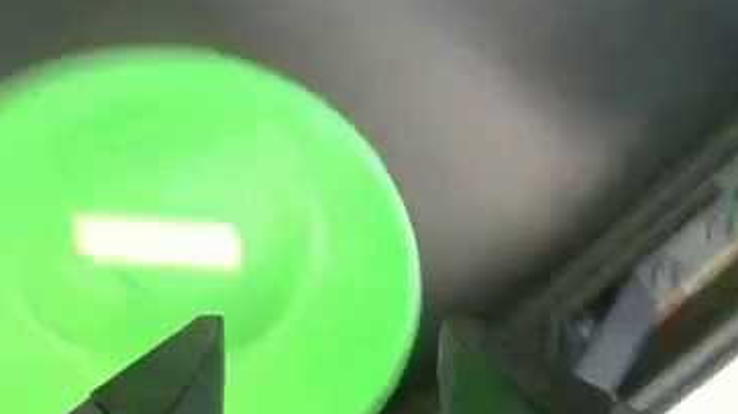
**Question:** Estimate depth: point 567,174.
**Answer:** 0.228 m

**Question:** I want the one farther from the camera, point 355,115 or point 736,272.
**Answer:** Point 736,272

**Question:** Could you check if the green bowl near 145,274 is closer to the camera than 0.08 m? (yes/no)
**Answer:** No

